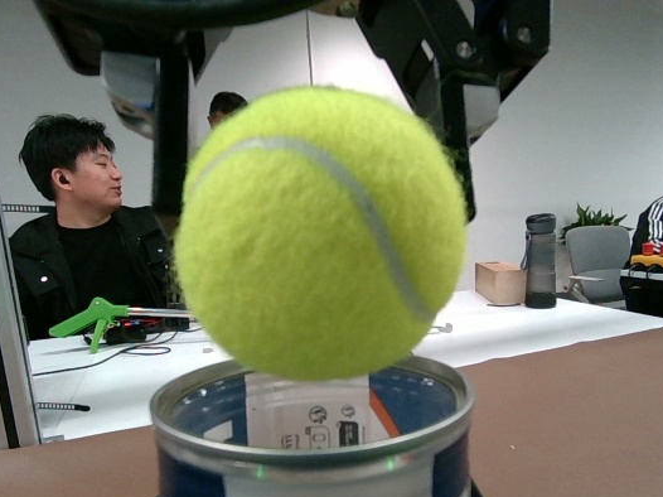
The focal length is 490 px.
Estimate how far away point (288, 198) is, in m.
0.077
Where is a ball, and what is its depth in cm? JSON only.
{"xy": [320, 233], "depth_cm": 7.8}
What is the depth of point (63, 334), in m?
1.042
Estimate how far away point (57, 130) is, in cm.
124.4
